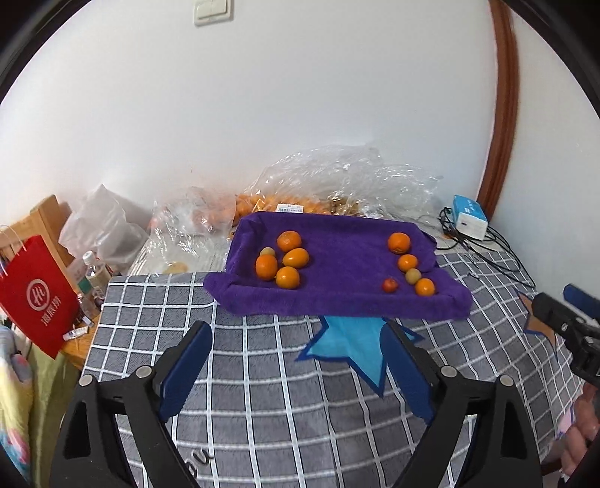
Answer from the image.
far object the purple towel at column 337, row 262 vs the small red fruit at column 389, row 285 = The purple towel.
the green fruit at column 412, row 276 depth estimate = 33.3 cm.
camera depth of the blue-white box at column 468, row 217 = 45.0 cm.
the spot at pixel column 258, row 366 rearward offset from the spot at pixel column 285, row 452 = 8.1 cm.
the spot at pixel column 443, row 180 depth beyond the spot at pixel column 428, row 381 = 48.2 cm.
